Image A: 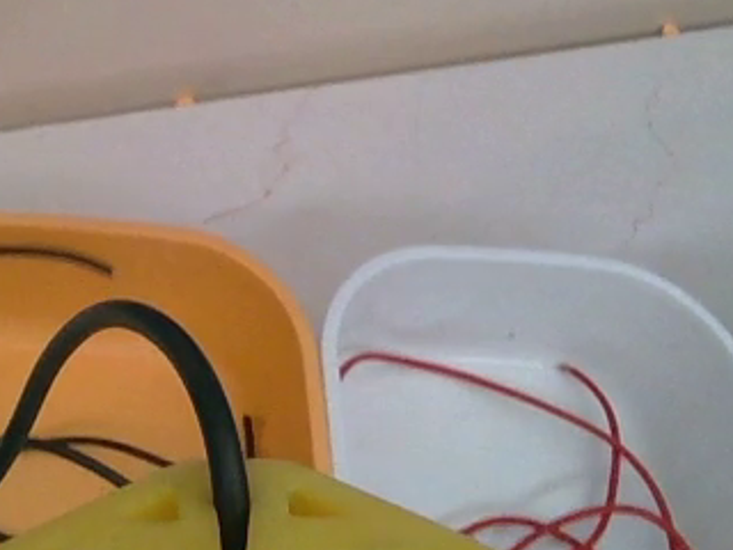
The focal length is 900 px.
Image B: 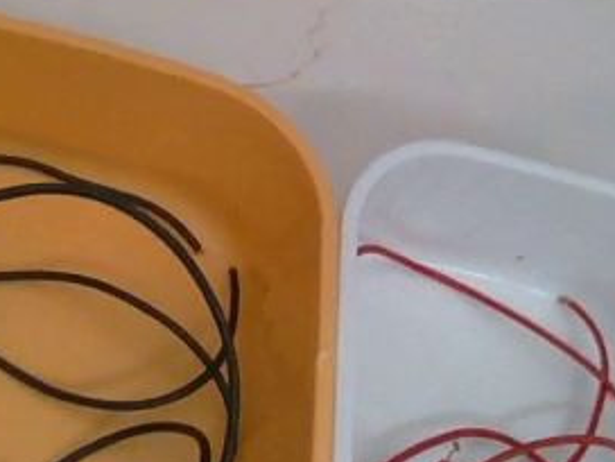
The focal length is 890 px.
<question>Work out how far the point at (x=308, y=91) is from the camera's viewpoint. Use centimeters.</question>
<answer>39.3</answer>
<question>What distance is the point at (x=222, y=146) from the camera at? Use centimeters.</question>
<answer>30.5</answer>
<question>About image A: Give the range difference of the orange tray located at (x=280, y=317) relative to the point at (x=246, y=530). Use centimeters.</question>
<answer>23.2</answer>
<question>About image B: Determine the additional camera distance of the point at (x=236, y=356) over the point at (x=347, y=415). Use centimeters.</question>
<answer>5.9</answer>
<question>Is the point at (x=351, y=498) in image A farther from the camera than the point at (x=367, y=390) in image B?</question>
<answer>no</answer>
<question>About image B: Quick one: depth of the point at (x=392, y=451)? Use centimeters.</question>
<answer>32.4</answer>
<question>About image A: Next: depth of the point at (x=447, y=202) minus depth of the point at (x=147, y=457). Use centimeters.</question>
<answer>12.0</answer>
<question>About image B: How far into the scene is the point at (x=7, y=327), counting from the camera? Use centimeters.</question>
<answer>28.9</answer>
